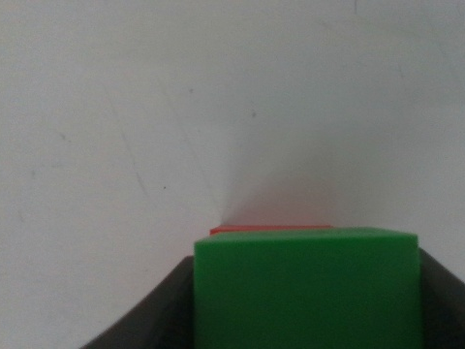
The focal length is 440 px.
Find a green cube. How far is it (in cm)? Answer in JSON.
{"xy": [301, 289], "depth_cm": 9.6}
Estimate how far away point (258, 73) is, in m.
0.200
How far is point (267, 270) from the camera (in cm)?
9.6
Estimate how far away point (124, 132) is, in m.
0.193
